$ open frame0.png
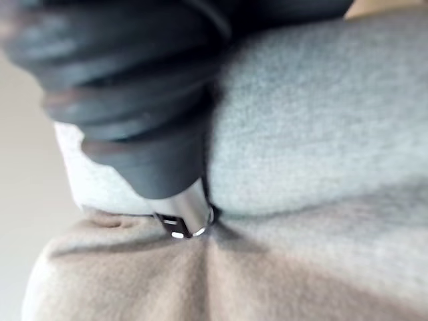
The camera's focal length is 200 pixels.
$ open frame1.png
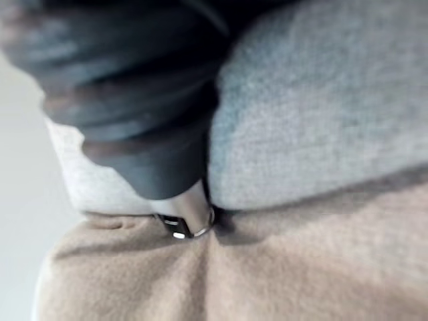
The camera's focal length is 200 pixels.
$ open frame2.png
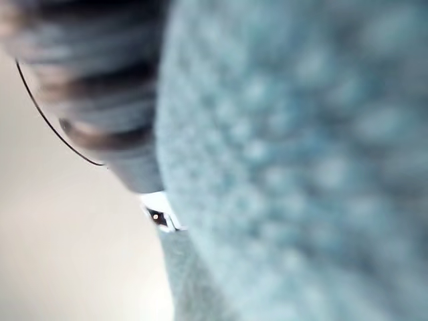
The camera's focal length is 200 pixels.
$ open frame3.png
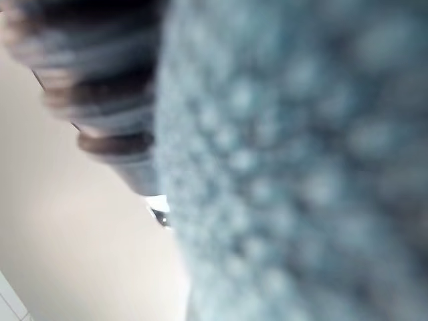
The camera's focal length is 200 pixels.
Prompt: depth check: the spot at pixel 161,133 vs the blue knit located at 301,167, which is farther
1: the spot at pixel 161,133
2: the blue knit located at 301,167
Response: 1

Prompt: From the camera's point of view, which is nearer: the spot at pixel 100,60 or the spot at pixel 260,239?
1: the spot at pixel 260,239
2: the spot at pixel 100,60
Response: 1

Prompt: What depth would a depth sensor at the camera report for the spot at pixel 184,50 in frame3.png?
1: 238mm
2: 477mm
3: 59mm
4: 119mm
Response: 3

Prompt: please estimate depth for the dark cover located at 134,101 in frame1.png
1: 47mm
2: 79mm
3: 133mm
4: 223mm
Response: 1

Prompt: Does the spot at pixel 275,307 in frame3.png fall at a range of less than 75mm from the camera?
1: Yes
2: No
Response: 1

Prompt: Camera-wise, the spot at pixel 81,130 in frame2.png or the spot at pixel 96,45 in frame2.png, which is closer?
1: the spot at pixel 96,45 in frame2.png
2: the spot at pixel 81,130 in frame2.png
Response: 1

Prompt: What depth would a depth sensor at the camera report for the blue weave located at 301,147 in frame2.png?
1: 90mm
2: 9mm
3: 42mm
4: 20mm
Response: 3

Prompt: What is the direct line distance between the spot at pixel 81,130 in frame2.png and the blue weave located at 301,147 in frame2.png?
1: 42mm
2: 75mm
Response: 2

